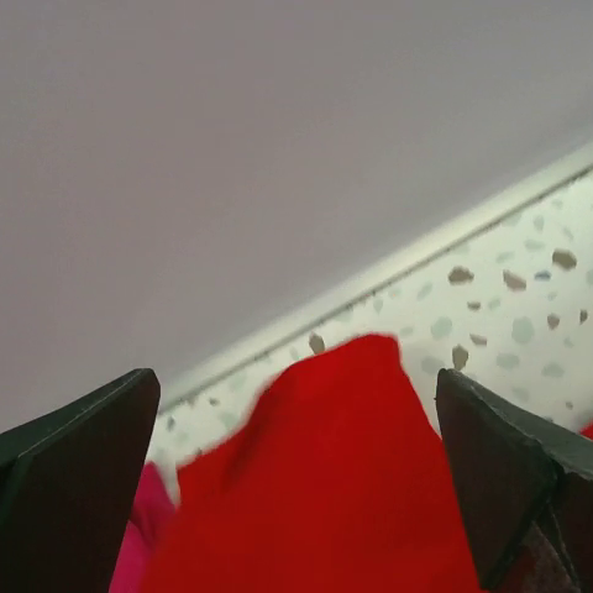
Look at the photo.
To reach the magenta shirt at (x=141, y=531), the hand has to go left.
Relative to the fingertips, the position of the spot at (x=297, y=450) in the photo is lower.
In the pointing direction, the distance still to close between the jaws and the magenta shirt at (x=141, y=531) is 2 centimeters.
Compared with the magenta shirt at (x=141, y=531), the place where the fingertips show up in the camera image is higher.
